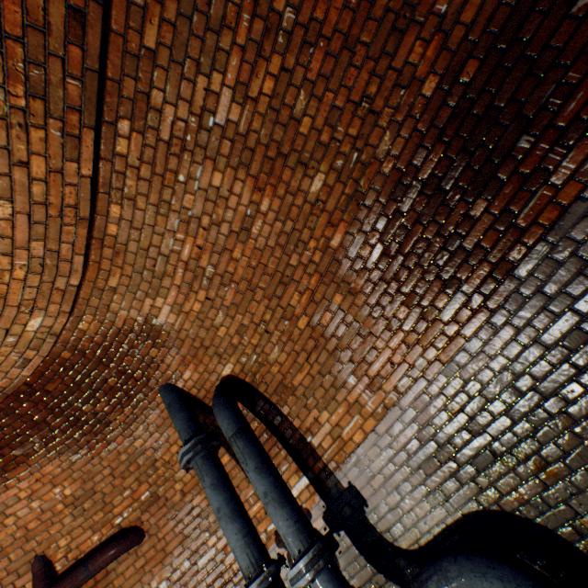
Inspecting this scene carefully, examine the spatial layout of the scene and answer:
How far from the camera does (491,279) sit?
2062mm

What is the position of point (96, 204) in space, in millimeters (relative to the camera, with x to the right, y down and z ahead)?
(-1646, -748, 2455)

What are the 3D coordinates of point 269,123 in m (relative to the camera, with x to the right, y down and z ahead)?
(-0.20, -1.39, 2.40)

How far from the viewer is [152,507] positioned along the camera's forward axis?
3.74m

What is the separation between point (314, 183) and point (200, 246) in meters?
1.27

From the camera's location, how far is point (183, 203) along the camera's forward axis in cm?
268

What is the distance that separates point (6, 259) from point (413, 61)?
130 inches

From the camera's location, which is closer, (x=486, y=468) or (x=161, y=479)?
(x=486, y=468)

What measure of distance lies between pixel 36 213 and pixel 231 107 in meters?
1.67

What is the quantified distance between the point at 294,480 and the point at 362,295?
2.24m

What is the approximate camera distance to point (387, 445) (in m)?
2.71

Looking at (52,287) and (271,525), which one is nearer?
(52,287)

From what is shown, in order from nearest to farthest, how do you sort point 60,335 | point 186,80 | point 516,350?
point 516,350, point 186,80, point 60,335

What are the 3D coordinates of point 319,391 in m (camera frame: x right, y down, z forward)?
(0.27, 1.05, 3.15)

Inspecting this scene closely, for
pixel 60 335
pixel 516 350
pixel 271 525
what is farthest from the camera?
pixel 271 525

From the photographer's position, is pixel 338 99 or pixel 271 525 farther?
pixel 271 525

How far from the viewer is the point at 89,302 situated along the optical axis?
2928 mm

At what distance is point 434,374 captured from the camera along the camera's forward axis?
2.40m

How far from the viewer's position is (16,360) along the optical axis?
2.75 m

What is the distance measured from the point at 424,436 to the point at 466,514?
1.95ft

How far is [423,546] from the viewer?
2.50 meters

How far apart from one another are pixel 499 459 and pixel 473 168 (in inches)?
82.2

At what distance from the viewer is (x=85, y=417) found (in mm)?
3516
